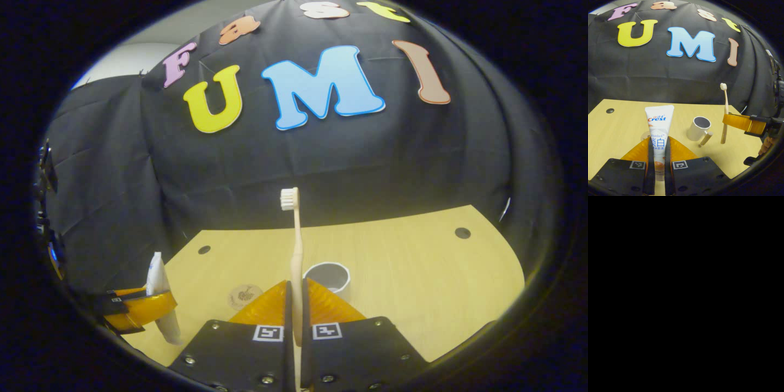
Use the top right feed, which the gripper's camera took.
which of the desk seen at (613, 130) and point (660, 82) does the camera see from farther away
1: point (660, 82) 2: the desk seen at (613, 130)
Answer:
1
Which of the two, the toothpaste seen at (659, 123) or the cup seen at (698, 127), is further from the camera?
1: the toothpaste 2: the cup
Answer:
2
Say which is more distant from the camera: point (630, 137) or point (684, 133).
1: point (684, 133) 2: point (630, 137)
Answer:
1
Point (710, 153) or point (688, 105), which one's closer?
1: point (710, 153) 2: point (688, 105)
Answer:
1
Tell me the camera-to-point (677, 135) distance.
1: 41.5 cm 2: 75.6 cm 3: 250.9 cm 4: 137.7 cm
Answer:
1
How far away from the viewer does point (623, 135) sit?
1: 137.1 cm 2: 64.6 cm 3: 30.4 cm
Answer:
3
